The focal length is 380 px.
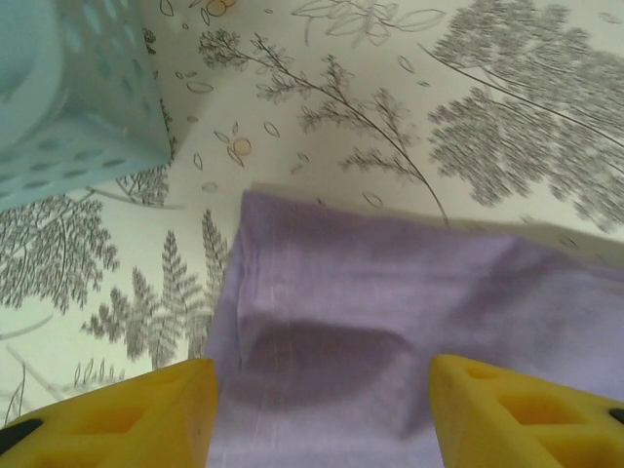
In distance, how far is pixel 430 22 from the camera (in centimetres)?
16.0

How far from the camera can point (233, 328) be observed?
0.509 ft

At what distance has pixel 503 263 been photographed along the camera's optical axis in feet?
0.51

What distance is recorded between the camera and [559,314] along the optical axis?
0.502 feet

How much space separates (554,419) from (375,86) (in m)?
0.13

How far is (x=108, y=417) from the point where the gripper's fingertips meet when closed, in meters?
0.05

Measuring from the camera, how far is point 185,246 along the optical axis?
158 millimetres

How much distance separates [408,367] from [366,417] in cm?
2.6

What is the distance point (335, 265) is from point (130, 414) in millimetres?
97

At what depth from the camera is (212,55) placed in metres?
0.16

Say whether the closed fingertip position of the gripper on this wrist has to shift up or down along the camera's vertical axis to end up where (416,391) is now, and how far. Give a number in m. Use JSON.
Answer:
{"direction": "down", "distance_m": 0.029}

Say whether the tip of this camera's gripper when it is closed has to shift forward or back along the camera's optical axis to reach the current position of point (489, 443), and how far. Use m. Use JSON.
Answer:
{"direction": "back", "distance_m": 0.031}

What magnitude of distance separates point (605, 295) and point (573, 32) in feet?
0.36

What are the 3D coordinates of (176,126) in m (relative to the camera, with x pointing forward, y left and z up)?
(0.160, 0.059, 0.046)

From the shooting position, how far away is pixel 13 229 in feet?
0.52

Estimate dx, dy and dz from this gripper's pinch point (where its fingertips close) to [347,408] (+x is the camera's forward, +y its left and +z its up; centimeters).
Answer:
(5.4, -1.1, -3.3)

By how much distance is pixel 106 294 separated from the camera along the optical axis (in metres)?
0.16

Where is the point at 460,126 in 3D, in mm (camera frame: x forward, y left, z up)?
(158, -61, 45)

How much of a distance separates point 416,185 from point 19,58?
0.13 meters

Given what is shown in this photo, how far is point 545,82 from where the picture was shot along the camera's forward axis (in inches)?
6.22

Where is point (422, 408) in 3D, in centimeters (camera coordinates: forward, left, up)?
(15.1, -4.3, -6.9)

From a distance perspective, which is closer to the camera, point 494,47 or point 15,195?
point 15,195

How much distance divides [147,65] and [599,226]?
19.5cm
